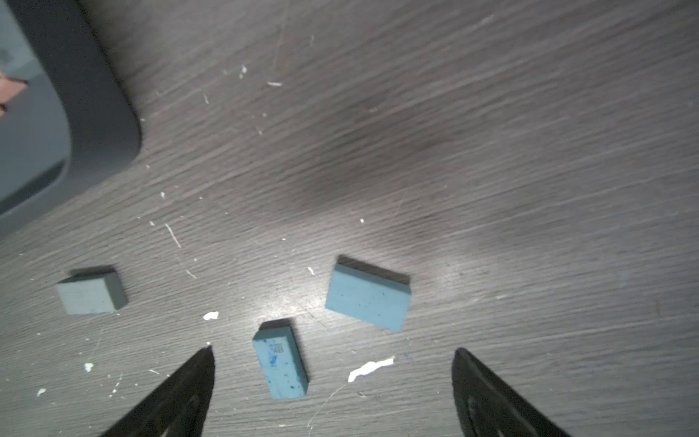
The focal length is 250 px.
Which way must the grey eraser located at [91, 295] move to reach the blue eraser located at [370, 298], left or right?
Right

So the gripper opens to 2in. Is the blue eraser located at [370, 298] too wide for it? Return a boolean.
False

